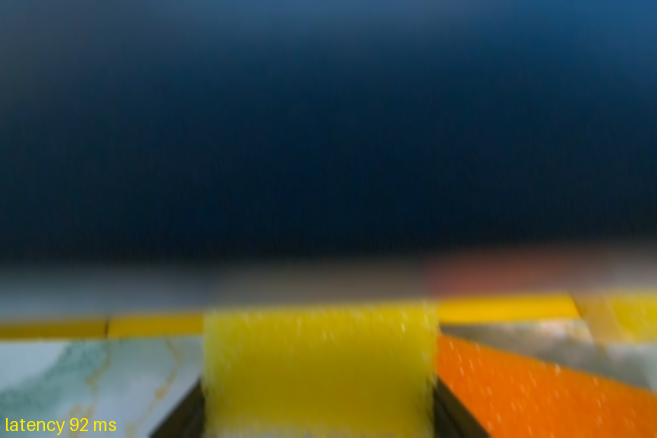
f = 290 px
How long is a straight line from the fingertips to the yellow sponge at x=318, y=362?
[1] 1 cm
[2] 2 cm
[2]
